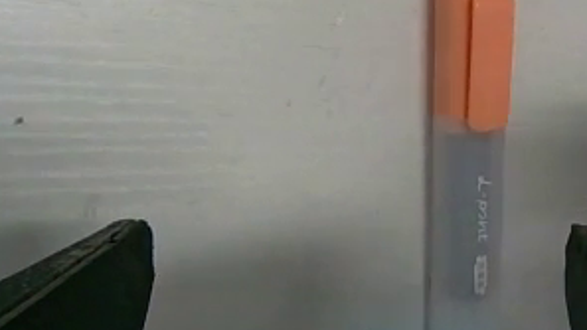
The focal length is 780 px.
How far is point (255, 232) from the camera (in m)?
0.214
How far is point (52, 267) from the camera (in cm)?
11.6
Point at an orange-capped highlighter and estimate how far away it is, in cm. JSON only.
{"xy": [473, 6], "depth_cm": 22.0}
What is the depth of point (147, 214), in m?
0.198
